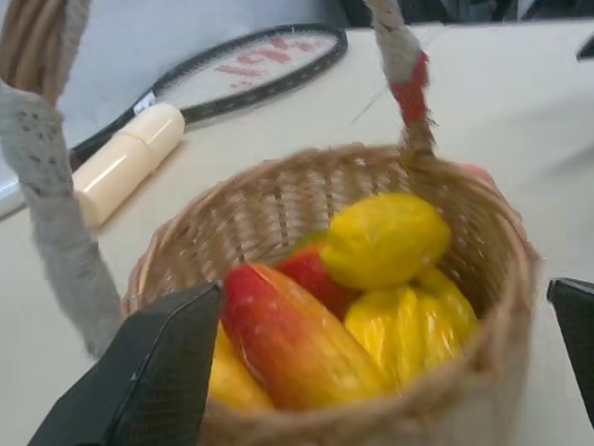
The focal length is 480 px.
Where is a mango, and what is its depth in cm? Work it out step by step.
Location: (297, 349)
Endpoints: (255, 377), (330, 313)
Size in pixels = √((330 - 255)² + (377 - 313)²) = 99 px
Real size ≈ 4.4 cm
Depth = focal length · real size / size in pixels = 480 · 4.4 / 99 = 21.3 cm
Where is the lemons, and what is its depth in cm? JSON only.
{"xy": [385, 240], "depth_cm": 23.6}
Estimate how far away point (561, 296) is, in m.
0.099
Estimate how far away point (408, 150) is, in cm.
24.5
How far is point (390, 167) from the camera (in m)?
0.271
